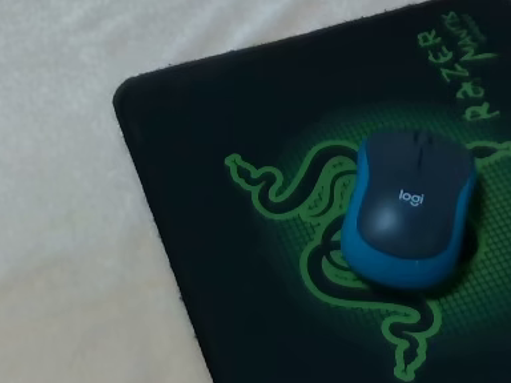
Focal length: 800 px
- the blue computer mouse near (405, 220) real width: 5.3 cm
